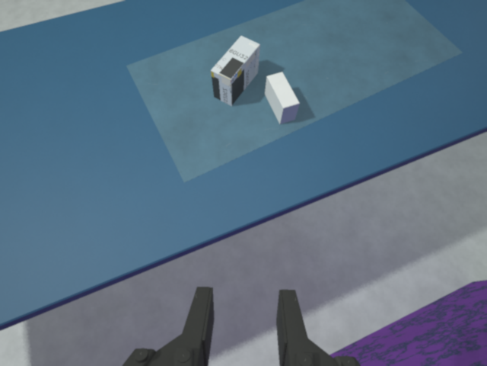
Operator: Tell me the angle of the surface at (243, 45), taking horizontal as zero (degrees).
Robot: 0 deg
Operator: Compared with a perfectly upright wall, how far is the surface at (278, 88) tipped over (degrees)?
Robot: 89 deg
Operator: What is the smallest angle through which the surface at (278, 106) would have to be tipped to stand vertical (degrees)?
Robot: 1 deg
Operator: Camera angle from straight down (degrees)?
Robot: 23 deg
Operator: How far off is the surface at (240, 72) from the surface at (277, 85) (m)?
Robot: 0.06 metres
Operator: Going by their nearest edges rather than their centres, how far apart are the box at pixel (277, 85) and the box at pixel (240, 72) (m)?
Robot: 0.03 metres
